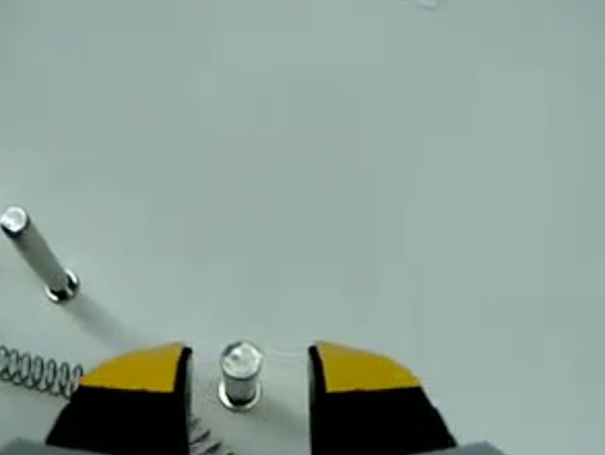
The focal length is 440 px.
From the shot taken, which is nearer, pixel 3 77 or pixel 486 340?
pixel 486 340

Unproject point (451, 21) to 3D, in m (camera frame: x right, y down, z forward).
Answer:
(0.140, -0.178, 0.345)

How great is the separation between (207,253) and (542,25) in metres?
0.41

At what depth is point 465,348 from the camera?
7.44 inches

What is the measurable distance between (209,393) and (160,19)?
0.28m

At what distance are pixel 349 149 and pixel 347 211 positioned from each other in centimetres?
4.4

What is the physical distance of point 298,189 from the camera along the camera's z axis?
0.23m

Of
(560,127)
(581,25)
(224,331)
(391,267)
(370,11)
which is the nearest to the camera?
(224,331)

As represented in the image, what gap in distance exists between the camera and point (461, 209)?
23.2 cm

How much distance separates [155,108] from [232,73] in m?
0.06

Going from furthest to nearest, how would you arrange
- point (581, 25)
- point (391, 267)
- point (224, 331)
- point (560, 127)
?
point (581, 25) > point (560, 127) > point (391, 267) > point (224, 331)

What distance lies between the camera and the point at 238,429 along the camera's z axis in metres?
0.16

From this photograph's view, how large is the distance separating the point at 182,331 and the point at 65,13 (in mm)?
294

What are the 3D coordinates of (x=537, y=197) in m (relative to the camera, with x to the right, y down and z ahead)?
(0.147, -0.012, 0.244)

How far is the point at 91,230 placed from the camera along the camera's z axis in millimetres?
198

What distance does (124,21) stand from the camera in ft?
0.97

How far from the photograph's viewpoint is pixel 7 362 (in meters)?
0.15

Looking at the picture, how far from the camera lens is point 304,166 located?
0.24 meters

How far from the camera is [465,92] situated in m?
0.29

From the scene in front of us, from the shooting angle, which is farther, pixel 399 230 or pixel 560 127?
pixel 560 127

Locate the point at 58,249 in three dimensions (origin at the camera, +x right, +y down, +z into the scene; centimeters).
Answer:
(-11.7, 1.5, 18.9)

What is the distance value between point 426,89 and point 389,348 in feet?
0.60

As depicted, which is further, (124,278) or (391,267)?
(391,267)
